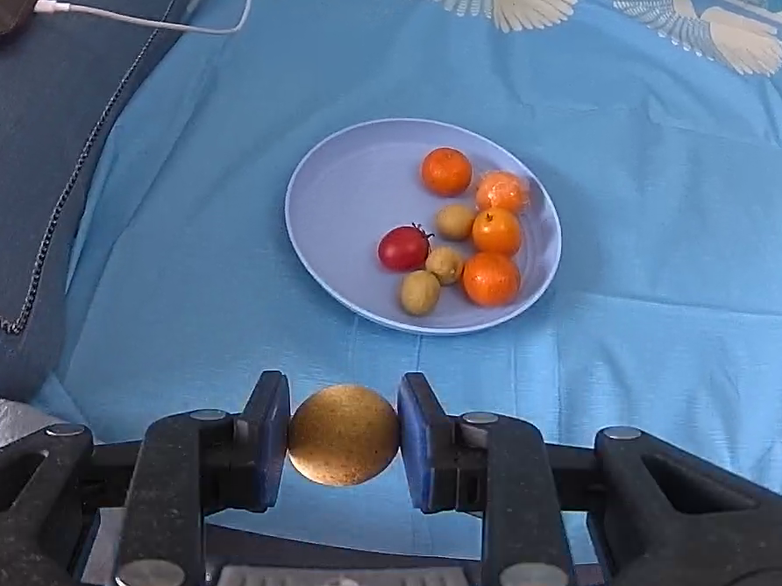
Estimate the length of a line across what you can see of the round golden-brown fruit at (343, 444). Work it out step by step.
Actual size ≈ 2.3 cm
Endpoints: (341, 486), (346, 384)
Apparent size = √((346 - 341)² + (486 - 384)²) = 102 px
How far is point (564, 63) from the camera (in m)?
0.62
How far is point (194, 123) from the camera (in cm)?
53.2
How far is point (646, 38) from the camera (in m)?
0.66
